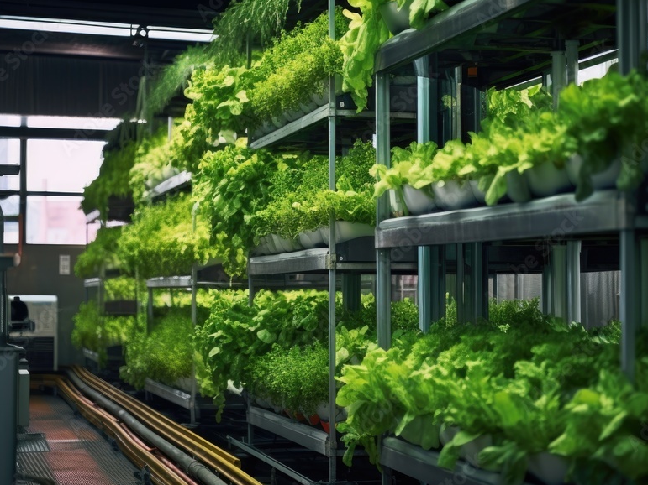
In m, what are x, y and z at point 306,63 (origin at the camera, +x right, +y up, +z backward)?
(-0.11, 1.08, -5.70)

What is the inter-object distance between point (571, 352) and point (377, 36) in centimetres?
202

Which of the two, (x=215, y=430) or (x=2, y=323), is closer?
(x=2, y=323)

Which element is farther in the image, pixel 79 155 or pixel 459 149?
pixel 79 155

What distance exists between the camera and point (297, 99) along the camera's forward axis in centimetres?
608

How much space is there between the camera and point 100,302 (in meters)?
13.6

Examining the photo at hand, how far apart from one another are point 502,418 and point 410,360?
106 centimetres

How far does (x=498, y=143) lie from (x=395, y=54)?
4.13 ft

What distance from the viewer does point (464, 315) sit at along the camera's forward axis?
17.6 ft

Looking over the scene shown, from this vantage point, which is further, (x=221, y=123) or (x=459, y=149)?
(x=221, y=123)

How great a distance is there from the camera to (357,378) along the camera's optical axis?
4.40 metres

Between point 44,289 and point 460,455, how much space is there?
42.2 feet

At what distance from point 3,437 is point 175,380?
240 inches

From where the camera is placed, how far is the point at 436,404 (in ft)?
12.6

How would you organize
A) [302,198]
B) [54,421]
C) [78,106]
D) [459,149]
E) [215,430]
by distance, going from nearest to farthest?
[459,149]
[302,198]
[215,430]
[54,421]
[78,106]

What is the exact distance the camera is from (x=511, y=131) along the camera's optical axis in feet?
11.3

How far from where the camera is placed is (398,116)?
5.43 meters

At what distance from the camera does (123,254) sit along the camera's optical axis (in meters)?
11.1

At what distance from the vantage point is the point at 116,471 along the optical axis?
807 centimetres

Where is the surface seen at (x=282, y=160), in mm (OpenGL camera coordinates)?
(-315, 627, -7242)

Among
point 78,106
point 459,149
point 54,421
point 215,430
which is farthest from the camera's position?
point 78,106

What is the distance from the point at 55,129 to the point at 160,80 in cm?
629

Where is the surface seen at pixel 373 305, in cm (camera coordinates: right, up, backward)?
(35, -44, -661)
